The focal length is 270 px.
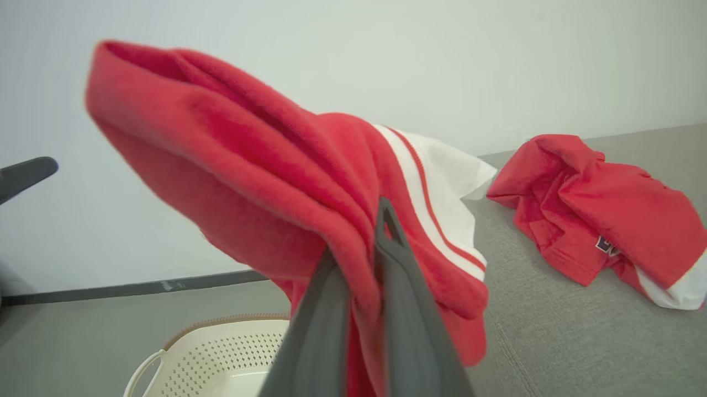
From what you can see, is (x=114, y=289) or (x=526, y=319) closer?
(x=526, y=319)

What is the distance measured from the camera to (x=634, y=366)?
19.0cm

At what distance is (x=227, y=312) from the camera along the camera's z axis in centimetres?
73.0

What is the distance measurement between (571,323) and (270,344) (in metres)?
0.508

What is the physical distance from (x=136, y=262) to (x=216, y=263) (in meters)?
0.238

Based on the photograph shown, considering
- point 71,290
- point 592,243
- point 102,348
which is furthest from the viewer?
point 71,290

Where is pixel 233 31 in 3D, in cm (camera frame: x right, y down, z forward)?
(-21.4, -29.5, 49.3)

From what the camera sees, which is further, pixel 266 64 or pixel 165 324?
pixel 165 324

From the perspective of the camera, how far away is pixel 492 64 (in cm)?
52.9

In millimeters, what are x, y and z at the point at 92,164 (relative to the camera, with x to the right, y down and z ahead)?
(-615, -69, 634)

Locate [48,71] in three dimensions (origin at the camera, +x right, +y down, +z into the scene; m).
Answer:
(-0.613, -0.247, 0.525)

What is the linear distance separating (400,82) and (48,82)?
2.376ft

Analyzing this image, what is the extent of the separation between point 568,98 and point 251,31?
0.635 meters

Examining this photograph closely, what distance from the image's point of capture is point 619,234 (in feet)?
0.741

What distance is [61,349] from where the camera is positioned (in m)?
0.694

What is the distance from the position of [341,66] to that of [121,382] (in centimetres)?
83.7

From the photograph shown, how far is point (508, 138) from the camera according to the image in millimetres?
597

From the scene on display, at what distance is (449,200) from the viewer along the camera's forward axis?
137 mm

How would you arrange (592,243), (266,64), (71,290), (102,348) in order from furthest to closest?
(71,290) → (102,348) → (266,64) → (592,243)

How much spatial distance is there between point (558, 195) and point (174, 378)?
668 mm

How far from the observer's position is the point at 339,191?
80mm

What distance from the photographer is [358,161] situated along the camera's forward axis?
0.314 ft
